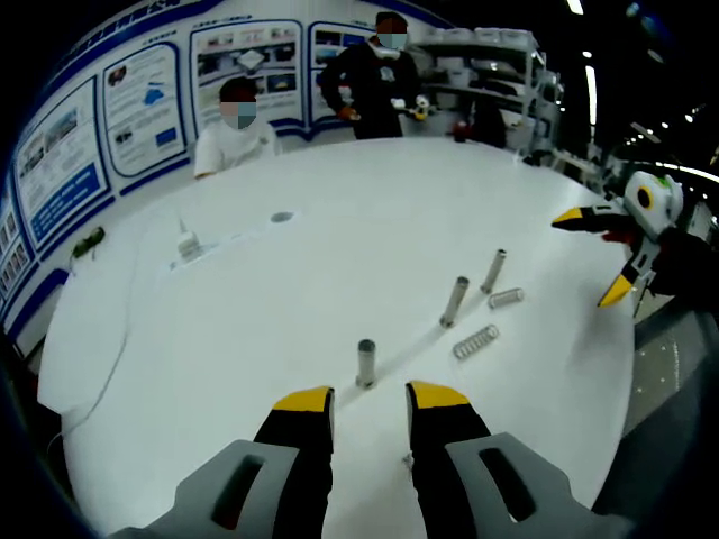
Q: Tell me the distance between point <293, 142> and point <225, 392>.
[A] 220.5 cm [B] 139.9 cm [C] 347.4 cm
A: [A] 220.5 cm
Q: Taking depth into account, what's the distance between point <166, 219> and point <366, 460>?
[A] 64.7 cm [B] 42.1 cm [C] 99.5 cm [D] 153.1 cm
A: [A] 64.7 cm
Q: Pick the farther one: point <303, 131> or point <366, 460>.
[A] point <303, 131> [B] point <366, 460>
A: [A] point <303, 131>
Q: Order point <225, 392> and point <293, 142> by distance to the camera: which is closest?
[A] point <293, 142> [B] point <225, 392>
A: [B] point <225, 392>
